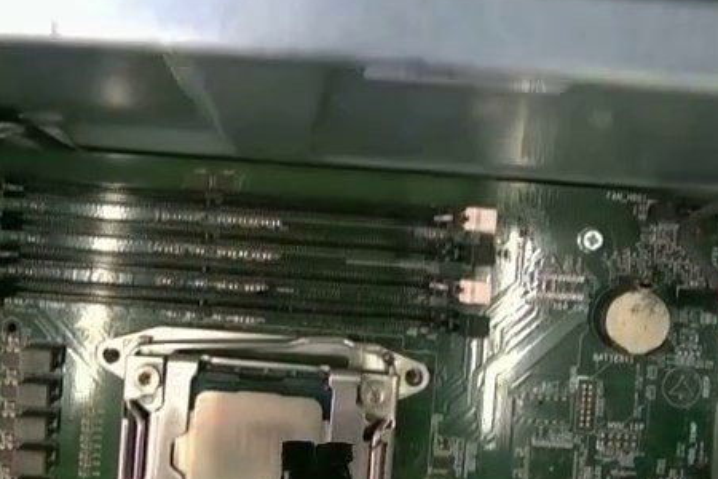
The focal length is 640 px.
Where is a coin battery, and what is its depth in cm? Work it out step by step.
Position in the image: (635, 315)
Endpoints: (600, 321), (670, 321)
Span in pixels = 670 - 600 = 70 px
True span ≈ 2.2 cm
Depth = focal length × true span / span in pixels = 640 × 2.2 / 70 = 20.1 cm
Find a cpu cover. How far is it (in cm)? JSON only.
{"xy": [248, 438], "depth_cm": 18.9}
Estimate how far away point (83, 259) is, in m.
0.20
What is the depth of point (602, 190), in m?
0.20
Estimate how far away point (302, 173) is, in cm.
19.6
